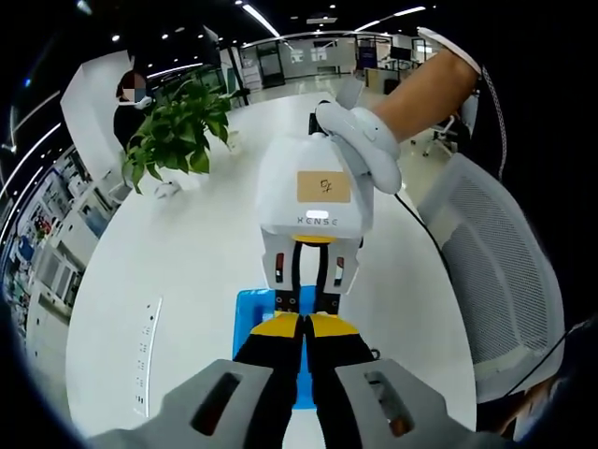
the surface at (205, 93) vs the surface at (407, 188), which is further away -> the surface at (407, 188)
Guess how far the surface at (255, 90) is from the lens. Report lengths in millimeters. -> 5247 mm
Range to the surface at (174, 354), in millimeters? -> 242 mm
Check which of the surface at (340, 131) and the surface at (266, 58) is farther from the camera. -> the surface at (266, 58)
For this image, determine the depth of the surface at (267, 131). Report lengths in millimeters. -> 833 mm
